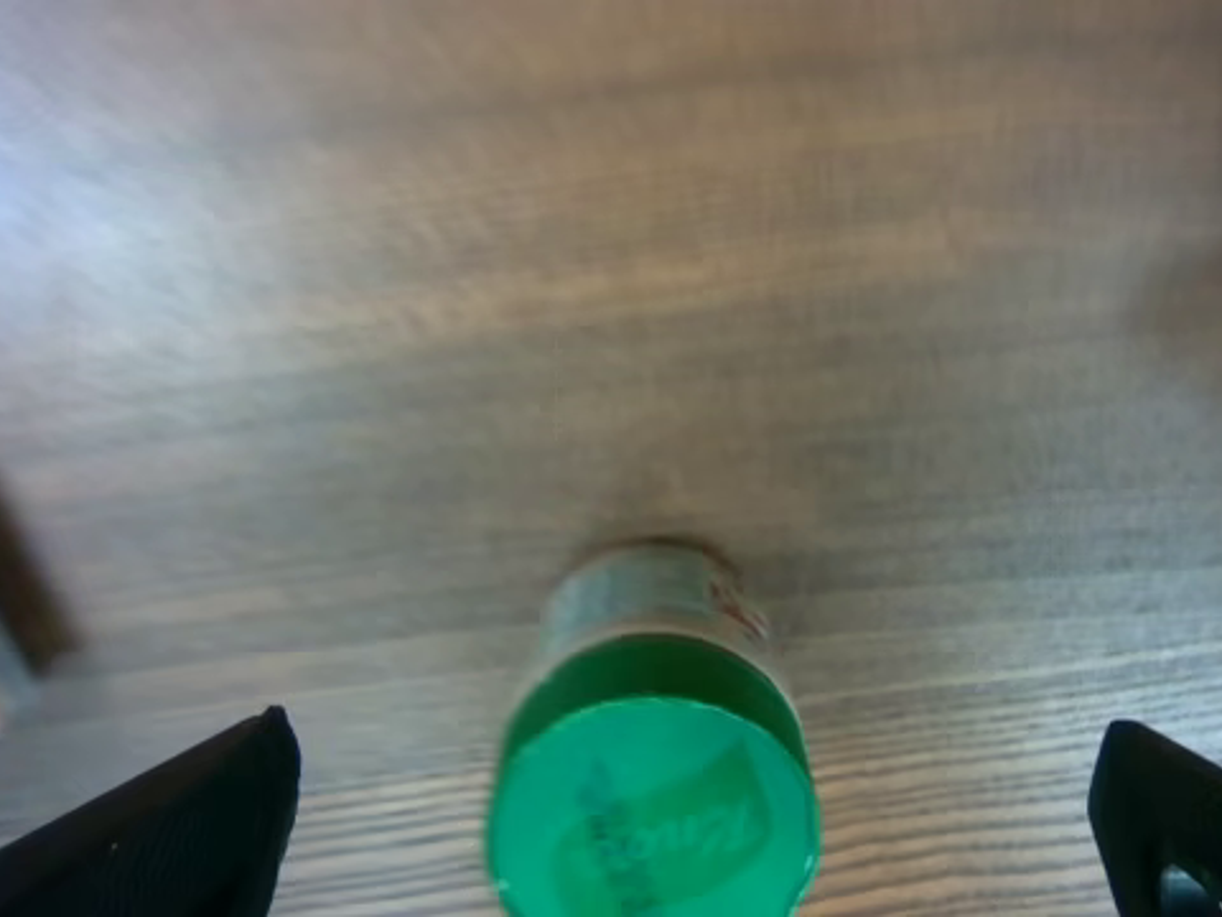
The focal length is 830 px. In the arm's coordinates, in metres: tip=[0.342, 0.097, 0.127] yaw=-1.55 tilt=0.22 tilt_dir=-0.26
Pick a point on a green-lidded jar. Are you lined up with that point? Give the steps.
Green-lidded jar: pixel (655, 818)
Going straight down, the gripper lands at: (666, 476)
Error right in the picture: about -0.004 m
Error up in the picture: about -0.044 m
Picture right, in the arm's axes = (cos(yaw), sin(yaw)) = (cos(-1.55), sin(-1.55)) = (0.021, -1.000)
Picture up, in the arm's axes = (-sin(yaw), cos(yaw)) = (1.000, 0.021)
Move = error right * picture right + error up * picture up = -0.004 * (0.021, -1.000) + (-0.044) * (1.000, 0.021) = (-0.044, 0.003) m
Target = tip + move = (0.342, 0.097) + (-0.044, 0.003) = (0.298, 0.100) m
Distance to move = sqrt((-0.044)^2 + 0.003^2) = 0.044 m
Lined up (within 0.02 m)? 0.044 >= 0.02, so no
